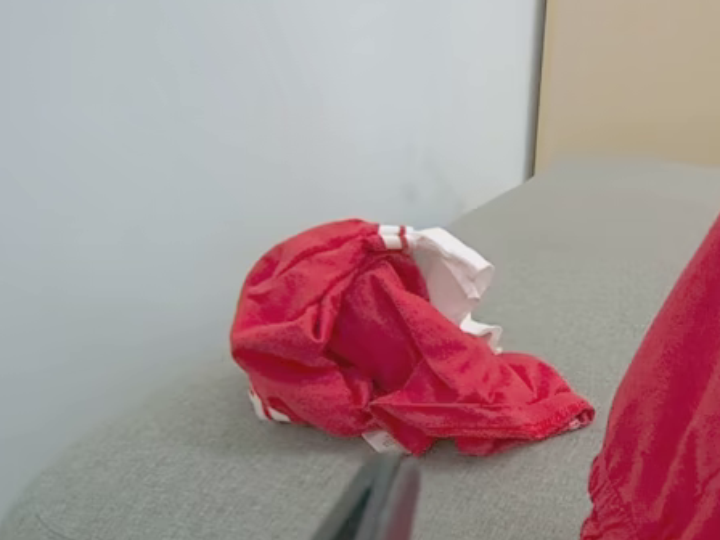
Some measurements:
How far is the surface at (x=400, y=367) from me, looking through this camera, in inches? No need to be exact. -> 17 inches
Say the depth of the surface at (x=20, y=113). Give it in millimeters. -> 700 millimeters
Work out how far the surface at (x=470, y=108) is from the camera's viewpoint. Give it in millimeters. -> 1374 millimeters
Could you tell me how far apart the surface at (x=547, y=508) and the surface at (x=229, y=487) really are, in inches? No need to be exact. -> 7 inches
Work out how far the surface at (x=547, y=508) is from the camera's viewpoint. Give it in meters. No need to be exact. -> 0.37 meters
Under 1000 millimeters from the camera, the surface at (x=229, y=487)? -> Yes
